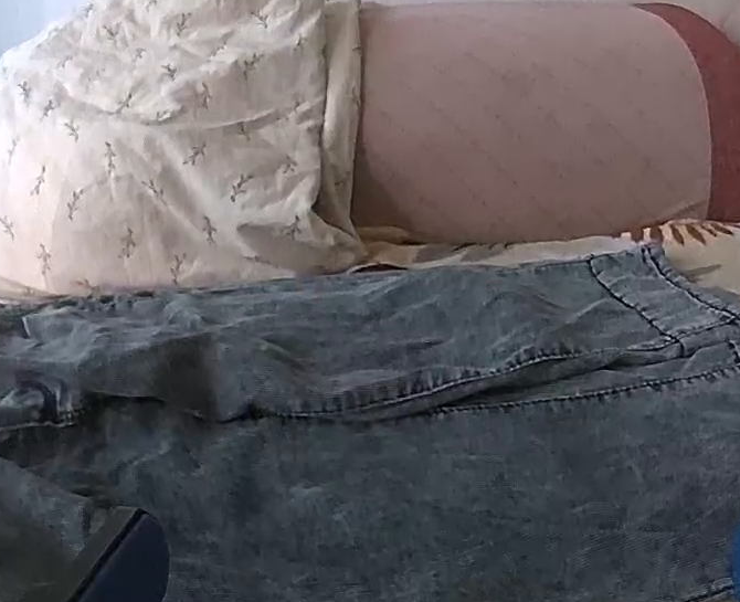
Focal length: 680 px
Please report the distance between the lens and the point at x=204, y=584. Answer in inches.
10 in.
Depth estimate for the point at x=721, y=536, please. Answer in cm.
25 cm.
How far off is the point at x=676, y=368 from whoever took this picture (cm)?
36 cm.
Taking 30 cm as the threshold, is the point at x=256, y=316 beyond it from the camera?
Yes.
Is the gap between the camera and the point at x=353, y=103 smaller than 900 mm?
Yes.
